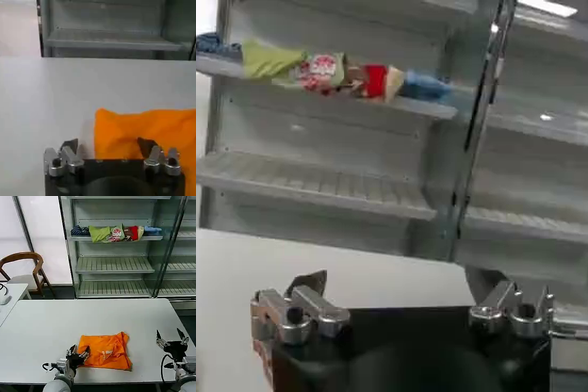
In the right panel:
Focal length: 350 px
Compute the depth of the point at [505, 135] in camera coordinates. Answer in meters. 1.46 m
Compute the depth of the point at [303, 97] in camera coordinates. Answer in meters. 1.47 m
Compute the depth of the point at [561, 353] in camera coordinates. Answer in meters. 1.38 m
